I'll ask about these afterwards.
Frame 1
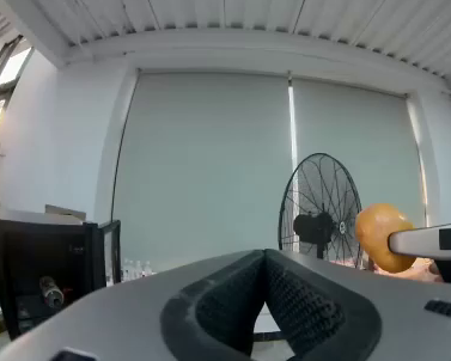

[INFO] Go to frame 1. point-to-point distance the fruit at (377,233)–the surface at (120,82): 8.0 ft
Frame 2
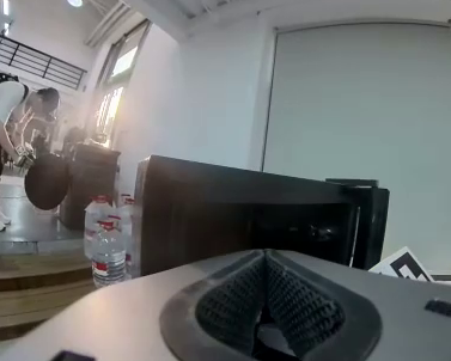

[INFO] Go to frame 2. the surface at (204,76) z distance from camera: 6.0 ft
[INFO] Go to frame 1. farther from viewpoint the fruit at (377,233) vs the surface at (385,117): the surface at (385,117)
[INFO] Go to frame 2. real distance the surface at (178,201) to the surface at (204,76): 6.6 ft
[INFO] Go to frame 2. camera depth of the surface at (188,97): 6.3 ft
